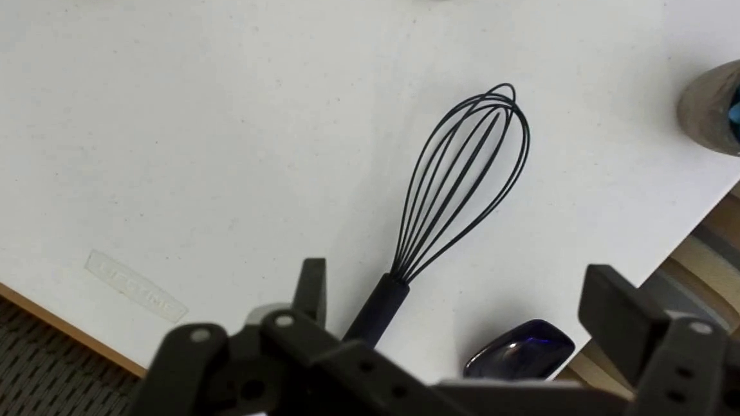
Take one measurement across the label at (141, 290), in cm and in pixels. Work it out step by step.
Physical size ≈ 7.6 cm
Endpoints: (88, 257), (182, 316)
Size in pixels = √((182 - 88)² + (316 - 257)²) = 111 px
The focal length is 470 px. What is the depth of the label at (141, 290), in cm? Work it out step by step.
Distance from the camera = focal length × physical size / size in pixels = 470 × 7.6 / 111 = 32.2 cm
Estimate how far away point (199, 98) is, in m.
0.309
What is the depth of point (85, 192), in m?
0.319
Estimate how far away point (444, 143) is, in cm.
32.7
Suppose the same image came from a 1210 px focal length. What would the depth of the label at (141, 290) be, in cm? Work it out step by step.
Distance from the camera = focal length × physical size / size in pixels = 1210 × 7.6 / 111 = 82.8 cm
